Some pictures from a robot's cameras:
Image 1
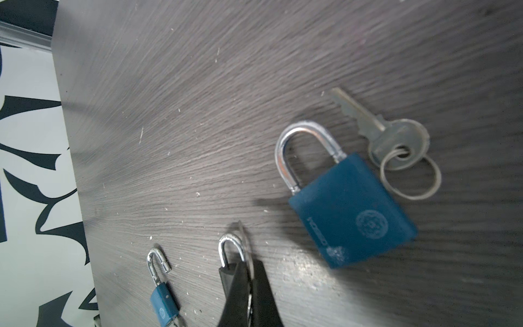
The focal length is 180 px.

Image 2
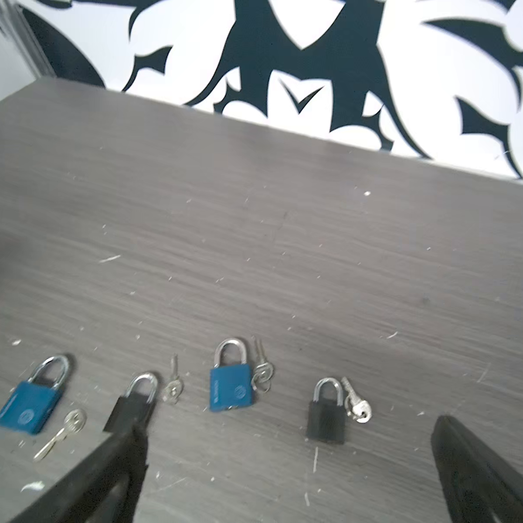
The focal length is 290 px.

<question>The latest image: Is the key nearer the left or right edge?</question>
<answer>left</answer>
